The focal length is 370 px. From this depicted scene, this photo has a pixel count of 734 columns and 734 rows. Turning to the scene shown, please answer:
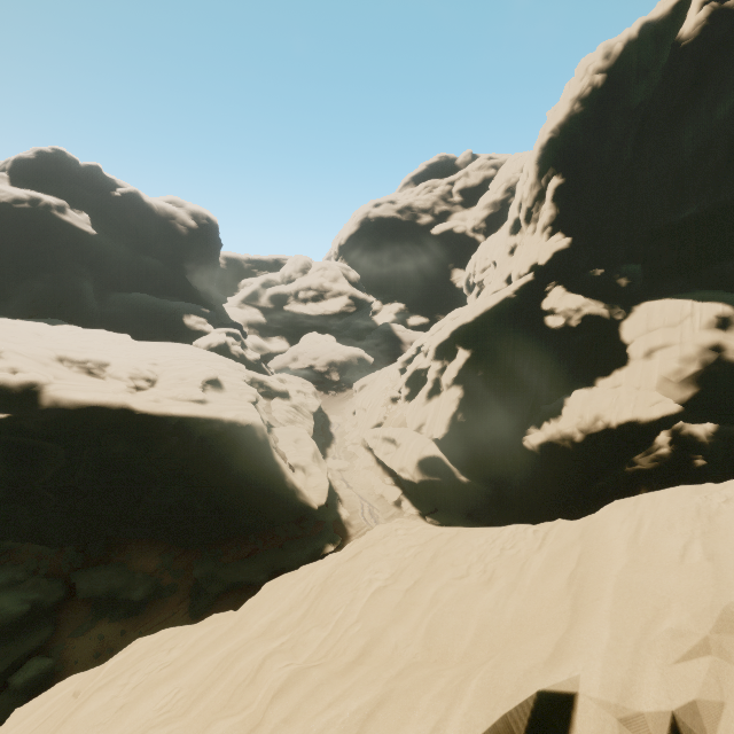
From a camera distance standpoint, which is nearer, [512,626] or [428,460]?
[512,626]

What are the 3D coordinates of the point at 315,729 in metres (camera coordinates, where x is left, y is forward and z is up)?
(0.83, 6.00, -5.93)

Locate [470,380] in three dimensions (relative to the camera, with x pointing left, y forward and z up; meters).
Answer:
(-9.13, 32.28, -1.16)

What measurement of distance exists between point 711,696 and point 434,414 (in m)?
31.4

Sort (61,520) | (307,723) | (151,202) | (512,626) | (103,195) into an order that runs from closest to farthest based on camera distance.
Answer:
1. (307,723)
2. (512,626)
3. (61,520)
4. (103,195)
5. (151,202)

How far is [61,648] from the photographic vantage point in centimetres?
2086

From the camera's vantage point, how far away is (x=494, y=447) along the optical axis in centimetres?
3130

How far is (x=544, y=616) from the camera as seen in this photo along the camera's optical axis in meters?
7.43

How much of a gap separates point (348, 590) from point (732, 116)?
43.1 m

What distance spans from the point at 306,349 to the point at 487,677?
65.6 metres

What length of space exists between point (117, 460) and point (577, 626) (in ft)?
84.9

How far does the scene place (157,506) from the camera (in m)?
23.8

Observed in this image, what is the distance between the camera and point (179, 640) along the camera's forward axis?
37.4ft

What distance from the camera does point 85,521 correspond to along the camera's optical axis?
2384 centimetres

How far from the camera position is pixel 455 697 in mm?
5746

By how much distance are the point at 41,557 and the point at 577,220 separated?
1994 inches

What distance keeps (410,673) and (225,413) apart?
23.6m

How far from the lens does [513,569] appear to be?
32.3 ft

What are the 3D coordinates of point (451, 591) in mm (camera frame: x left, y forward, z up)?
(-2150, 9359, -5718)

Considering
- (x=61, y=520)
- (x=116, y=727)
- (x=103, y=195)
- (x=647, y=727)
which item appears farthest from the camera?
(x=103, y=195)

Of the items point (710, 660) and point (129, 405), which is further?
point (129, 405)

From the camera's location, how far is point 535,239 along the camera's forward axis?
37594mm

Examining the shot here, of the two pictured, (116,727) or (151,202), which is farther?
(151,202)
